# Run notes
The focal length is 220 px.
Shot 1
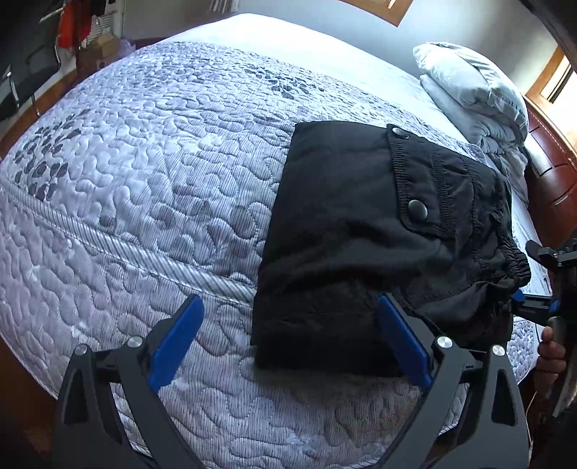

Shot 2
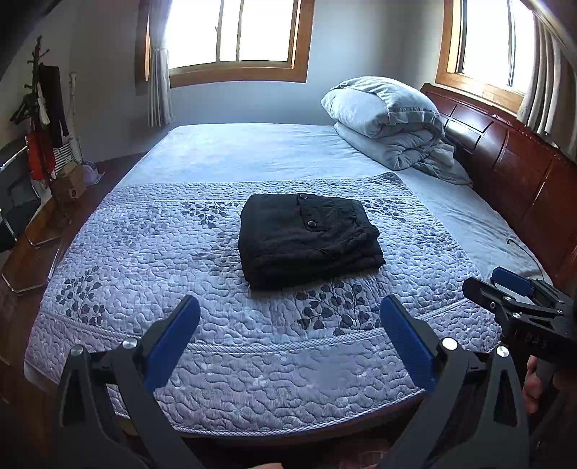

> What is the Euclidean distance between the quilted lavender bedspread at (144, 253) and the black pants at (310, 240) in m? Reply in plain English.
The black pants at (310, 240) lie at a distance from the quilted lavender bedspread at (144, 253) of about 0.419 meters.
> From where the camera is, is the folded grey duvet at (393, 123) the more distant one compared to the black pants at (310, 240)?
Yes
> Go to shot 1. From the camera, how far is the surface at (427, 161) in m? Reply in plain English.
Measured from the camera, the surface at (427, 161) is 0.174 meters away.
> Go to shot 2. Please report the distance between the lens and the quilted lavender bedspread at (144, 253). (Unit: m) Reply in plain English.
By my estimate, the quilted lavender bedspread at (144, 253) is 0.486 meters from the camera.
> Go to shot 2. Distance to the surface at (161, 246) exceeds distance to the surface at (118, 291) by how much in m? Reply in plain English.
How much farther the surface at (161, 246) is than the surface at (118, 291) from the camera: 0.124 meters.
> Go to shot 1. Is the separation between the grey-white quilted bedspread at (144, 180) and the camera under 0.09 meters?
No
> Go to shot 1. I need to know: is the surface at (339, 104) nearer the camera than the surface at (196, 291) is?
No
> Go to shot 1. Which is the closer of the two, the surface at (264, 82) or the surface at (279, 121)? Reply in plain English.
The surface at (264, 82) and the surface at (279, 121) differ in depth, and the closer of them is the surface at (279, 121).
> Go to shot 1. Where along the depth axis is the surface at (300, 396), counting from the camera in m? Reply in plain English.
The camera depth at the surface at (300, 396) is 0.139 meters.
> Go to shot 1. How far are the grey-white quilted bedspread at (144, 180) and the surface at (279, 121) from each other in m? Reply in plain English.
The straight-line distance between the grey-white quilted bedspread at (144, 180) and the surface at (279, 121) is 0.196 meters.
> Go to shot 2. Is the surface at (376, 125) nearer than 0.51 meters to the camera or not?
No
